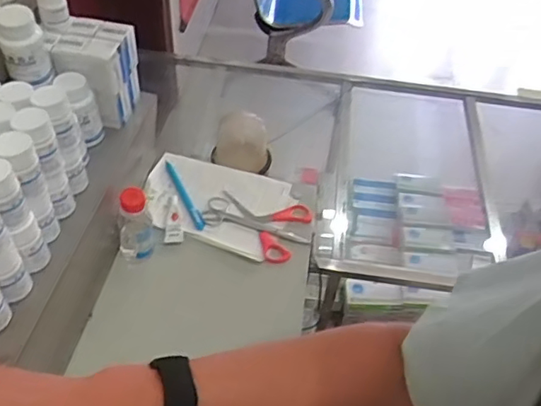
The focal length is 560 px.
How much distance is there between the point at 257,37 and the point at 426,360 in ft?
8.037

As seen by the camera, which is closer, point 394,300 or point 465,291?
point 465,291

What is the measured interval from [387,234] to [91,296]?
3.067 feet

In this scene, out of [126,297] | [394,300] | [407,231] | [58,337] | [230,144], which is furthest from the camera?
[407,231]

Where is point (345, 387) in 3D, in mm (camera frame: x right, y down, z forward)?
(58, 142, 433)

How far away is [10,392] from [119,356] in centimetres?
34.8

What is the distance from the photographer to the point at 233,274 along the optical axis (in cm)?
72.4

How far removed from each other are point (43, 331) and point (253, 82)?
96.7 cm

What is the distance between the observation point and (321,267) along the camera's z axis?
39.14 inches

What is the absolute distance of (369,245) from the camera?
1.410 m

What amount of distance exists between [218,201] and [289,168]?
0.783 meters

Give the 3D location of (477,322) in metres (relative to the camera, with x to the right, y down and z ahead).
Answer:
(0.137, 0.079, 0.372)

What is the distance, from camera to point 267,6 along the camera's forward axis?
2.245m

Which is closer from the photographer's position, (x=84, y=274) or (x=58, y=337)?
(x=58, y=337)

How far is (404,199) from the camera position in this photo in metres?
1.466

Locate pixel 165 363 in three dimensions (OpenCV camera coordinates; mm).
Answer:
(-80, 123, 429)

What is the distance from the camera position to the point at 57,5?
25.12 inches

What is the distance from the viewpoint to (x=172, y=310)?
2.386 feet

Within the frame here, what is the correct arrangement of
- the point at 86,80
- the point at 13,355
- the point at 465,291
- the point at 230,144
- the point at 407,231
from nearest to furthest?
the point at 465,291 < the point at 13,355 < the point at 86,80 < the point at 230,144 < the point at 407,231

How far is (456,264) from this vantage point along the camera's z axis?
131.2cm

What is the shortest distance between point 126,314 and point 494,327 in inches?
19.31

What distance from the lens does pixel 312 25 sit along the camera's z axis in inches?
90.34

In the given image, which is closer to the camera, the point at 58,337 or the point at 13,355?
the point at 13,355
